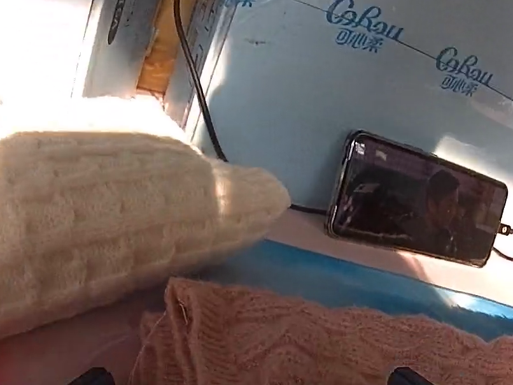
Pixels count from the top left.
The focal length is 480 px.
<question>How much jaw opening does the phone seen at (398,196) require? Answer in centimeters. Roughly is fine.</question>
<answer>About 7 centimeters, judging by the image.</answer>
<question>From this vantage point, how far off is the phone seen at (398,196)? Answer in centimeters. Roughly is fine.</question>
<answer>33 centimeters, roughly.</answer>
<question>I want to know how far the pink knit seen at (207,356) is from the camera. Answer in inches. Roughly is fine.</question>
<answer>Somewhere near 6 inches.</answer>
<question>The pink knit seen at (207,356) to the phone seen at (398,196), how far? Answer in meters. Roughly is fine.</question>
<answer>Straight line: 0.23 meters.</answer>
